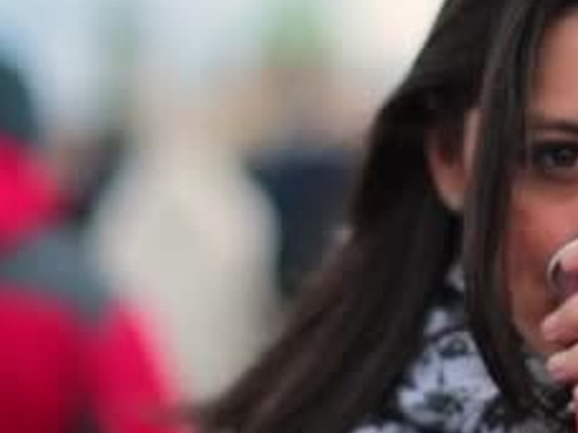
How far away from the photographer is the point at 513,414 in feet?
6.77

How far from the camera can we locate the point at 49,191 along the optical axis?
4979 mm

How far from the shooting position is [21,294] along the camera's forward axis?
4295 millimetres

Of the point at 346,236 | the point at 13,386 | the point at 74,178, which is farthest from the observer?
the point at 74,178

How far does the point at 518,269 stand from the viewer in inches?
78.3

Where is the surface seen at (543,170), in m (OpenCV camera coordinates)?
(0.22, -0.04, 1.96)

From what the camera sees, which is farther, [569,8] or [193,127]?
[193,127]

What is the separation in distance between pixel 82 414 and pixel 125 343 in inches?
6.4

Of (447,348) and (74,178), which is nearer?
(447,348)

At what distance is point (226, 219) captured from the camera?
27.6 ft

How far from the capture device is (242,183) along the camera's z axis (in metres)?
10.2

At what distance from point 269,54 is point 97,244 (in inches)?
111

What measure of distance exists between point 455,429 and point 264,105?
9.83 metres

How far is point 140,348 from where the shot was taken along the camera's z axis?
429 centimetres

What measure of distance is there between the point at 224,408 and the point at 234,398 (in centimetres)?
2

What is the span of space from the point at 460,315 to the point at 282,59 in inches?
357

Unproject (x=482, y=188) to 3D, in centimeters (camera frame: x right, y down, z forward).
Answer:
(17, -2, 196)

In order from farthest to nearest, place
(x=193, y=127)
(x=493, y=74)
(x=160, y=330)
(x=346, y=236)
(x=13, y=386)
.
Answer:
(x=193, y=127) → (x=160, y=330) → (x=13, y=386) → (x=346, y=236) → (x=493, y=74)

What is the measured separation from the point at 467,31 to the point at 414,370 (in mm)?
354

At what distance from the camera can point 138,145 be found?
11.7 m

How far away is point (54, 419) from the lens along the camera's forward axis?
4219 mm

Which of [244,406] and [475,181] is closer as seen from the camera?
[475,181]

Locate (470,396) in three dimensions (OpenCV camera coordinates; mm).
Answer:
(173, 172, 2120)
